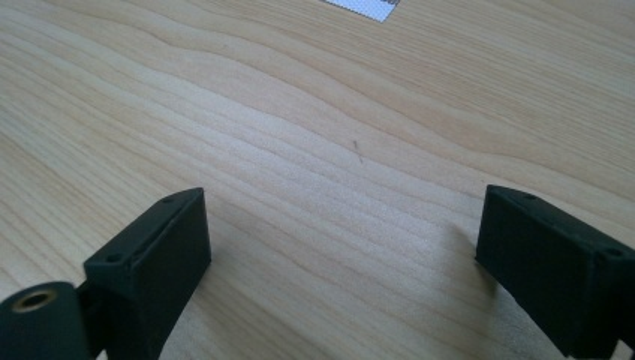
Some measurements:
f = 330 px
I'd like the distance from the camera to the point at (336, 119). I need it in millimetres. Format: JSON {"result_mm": 132}
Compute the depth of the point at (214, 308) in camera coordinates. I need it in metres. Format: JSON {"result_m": 0.102}
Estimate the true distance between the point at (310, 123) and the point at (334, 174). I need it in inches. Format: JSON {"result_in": 1.0}
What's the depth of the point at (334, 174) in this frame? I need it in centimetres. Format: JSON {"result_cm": 12.1}
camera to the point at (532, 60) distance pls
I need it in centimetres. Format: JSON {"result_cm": 14.4}
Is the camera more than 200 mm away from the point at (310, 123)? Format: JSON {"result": false}
